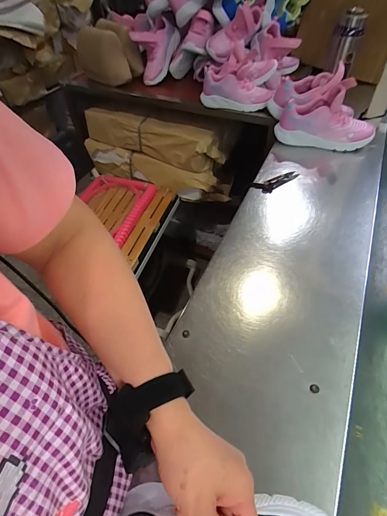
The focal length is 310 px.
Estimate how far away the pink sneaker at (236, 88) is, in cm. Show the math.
Opposite edges: (203, 78), (271, 97)
Actual size across the view ≈ 20.4 cm
Size in the image = √((271 - 203)² + (97 - 78)²) = 71 px
Depth = focal length × actual size / size in the image = 310 × 20.4 / 71 = 89.1 cm
